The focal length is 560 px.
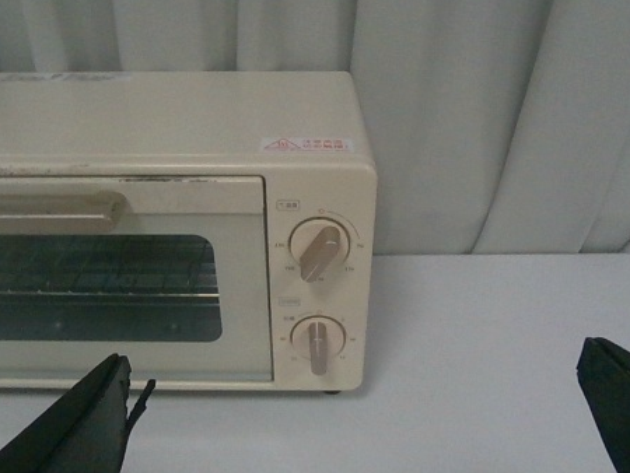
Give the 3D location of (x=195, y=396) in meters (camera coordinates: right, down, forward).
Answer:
(-0.093, 0.125, 0.431)

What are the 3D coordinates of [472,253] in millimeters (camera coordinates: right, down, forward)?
(169, 19, 610)

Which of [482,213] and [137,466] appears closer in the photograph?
[137,466]

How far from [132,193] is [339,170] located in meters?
0.117

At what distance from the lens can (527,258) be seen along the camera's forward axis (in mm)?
610

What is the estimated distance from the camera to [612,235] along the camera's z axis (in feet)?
1.961

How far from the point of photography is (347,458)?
388mm

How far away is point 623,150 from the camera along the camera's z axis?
53.0 centimetres

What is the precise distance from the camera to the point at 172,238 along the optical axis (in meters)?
0.341

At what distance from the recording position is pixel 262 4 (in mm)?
447

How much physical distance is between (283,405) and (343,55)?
0.970ft

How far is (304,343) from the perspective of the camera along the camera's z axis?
37.7cm

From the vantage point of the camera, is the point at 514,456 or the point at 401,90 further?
the point at 401,90

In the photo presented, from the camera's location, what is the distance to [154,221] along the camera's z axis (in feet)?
1.049

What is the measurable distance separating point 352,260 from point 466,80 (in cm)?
23.9

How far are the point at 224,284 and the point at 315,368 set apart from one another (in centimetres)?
8.7

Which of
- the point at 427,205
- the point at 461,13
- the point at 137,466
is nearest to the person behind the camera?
the point at 137,466

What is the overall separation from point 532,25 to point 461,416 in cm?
32.2

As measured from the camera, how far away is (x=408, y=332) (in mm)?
504

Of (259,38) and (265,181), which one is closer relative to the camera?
(265,181)

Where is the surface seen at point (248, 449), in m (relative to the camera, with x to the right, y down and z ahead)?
(-0.047, 0.151, 0.392)

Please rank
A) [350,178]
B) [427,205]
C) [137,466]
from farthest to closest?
[427,205] → [137,466] → [350,178]

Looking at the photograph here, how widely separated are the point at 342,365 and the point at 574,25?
319 millimetres
